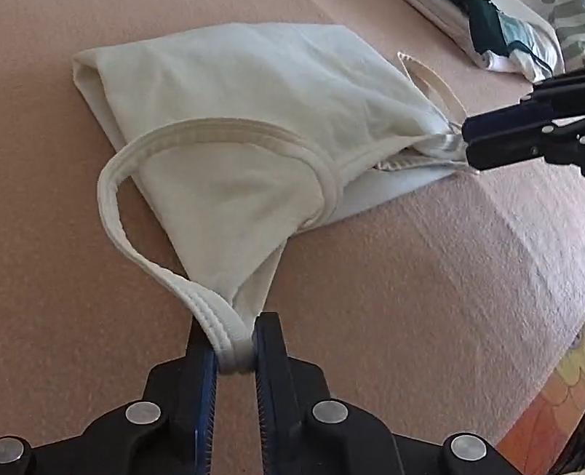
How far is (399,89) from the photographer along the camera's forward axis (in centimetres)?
28.8

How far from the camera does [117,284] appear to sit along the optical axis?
0.535ft

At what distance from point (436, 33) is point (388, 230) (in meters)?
0.326

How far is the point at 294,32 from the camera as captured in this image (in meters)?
0.281

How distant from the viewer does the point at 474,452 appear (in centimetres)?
7.0

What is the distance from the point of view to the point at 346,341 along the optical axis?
0.622 ft

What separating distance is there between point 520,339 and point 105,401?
0.219 meters

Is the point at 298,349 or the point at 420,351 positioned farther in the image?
the point at 420,351

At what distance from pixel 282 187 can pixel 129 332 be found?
8.1 cm

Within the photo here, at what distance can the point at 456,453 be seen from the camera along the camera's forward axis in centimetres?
7.0

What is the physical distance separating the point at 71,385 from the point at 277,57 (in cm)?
20.7

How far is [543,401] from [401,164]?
6.56 inches

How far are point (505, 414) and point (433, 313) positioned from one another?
69 mm

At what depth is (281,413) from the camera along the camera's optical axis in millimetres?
84

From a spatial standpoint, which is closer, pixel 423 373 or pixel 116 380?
pixel 116 380

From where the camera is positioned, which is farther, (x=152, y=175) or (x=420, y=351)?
(x=420, y=351)

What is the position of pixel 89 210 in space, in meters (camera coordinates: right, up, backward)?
(-0.086, 0.011, -0.175)

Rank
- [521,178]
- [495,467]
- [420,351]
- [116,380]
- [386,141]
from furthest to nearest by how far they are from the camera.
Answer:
[521,178] → [386,141] → [420,351] → [116,380] → [495,467]

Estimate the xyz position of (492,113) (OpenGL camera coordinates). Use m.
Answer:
(0.128, 0.075, -0.255)

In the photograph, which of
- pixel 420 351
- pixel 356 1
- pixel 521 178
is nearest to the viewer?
pixel 420 351

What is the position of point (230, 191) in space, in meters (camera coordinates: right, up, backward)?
(-0.024, 0.018, -0.174)

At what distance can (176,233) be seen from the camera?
0.170 meters

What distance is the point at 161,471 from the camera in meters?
0.067
